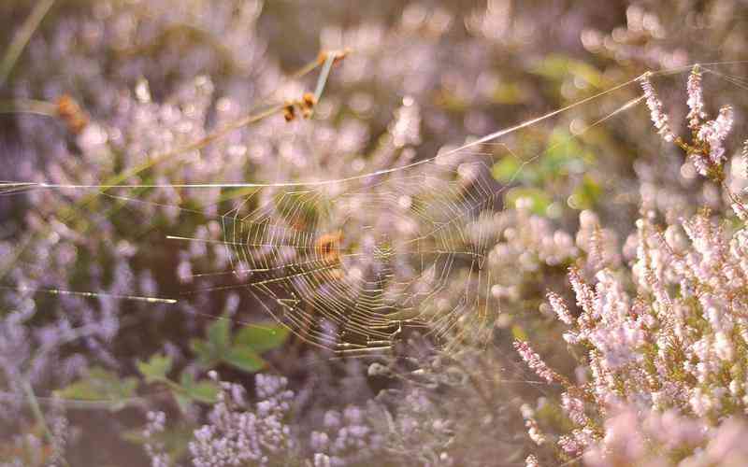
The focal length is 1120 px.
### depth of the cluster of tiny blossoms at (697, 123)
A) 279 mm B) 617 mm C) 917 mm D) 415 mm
B) 617 mm

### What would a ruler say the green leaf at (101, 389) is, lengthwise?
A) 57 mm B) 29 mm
A) 57 mm

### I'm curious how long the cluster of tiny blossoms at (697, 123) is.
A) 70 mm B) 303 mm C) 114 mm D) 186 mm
A) 70 mm

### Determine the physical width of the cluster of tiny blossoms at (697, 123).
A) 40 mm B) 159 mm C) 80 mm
A) 40 mm

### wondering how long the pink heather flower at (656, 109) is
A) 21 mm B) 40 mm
B) 40 mm

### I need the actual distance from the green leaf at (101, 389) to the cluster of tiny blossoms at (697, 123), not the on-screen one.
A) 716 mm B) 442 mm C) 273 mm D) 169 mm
B) 442 mm

